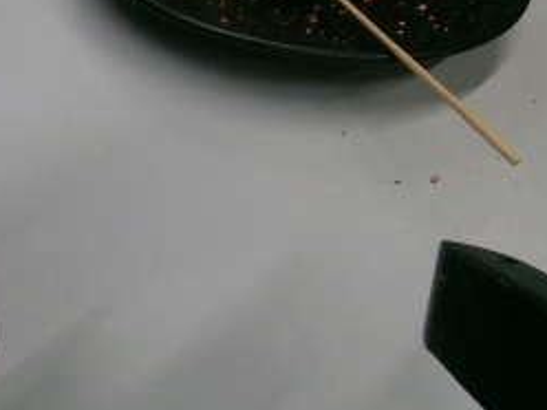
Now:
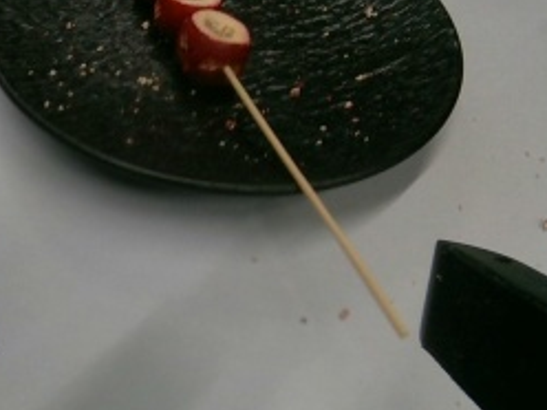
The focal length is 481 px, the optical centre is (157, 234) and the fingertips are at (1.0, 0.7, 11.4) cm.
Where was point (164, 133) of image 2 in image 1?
[253, 21]
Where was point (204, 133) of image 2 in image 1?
[289, 23]
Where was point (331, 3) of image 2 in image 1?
out of view
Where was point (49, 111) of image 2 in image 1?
out of view
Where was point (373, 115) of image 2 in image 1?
[449, 14]
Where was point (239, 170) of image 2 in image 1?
[331, 45]
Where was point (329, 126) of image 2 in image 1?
[407, 22]
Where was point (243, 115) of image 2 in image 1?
[323, 13]
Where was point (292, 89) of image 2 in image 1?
out of view
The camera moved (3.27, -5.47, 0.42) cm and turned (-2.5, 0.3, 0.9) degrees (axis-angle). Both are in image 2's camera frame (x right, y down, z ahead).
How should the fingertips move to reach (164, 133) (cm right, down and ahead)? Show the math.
Same point in image 1: (253, 21)
Lens distortion: small
Without the rotation = (253, 21) rotated by (2.5, -0.3, -0.9) degrees = (249, -6)
Parallax in y = -6 - 133 = -139 px
Pixels from centre = -6 - 234 = -240 px
Depth = (focal length × move down - pixels from centre × move ahead) / parallax = (481 × (-5.47) - (-240) × 0.42) / (-139) = (-2631.07 - (-100.8)) / (-139) = -2530.27 / (-139) = 18.2 cm
Right of the camera = (x - centre x) × depth / focal length = (164 - 157) × 18.2 / 481 = 0.3 cm
Down from the camera = (y - centre y) × depth / focal length = (133 - 234) × 18.2 / 481 = -3.8 cm
Offset = (right, down, depth) - fingertips = (0.3, -3.8, 18.2) - (1.0, 0.7, 11.4) = (-0.7, -4.5, 6.8) cm
Between the fingers? no
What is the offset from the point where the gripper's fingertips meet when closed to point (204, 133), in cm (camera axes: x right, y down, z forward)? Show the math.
Same point in image 1: (289, 23)
Lens distortion: small
Without the rotation = (289, 23) rotated by (2.5, -0.3, -0.9) degrees = (285, -4)
Parallax in y = -4 - 133 = -137 px
Pixels from centre = -4 - 234 = -238 px
Depth = (focal length × move down - pixels from centre × move ahead) / parallax = (481 × (-5.47) - (-238) × 0.42) / (-137) = (-2631.07 - (-99.96)) / (-137) = -2531.11 / (-137) = 18.5 cm
Right of the camera = (x - centre x) × depth / focal length = (204 - 157) × 18.5 / 481 = 1.8 cm
Down from the camera = (y - centre y) × depth / focal length = (133 - 234) × 18.5 / 481 = -3.9 cm
Offset = (right, down, depth) - fingertips = (1.8, -3.9, 18.5) - (1.0, 0.7, 11.4) = (0.8, -4.6, 7.1) cm
Between the fingers? no
